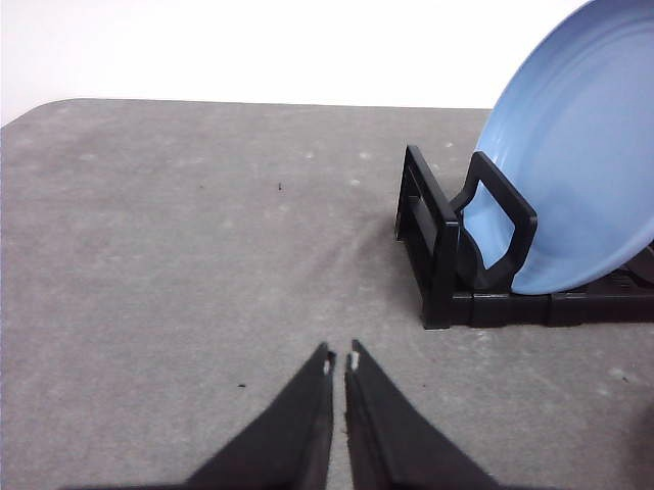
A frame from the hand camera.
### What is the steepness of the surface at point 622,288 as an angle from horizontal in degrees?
8

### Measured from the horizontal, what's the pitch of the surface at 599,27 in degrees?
66

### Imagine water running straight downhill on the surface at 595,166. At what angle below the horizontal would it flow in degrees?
71

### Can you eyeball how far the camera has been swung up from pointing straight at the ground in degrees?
57

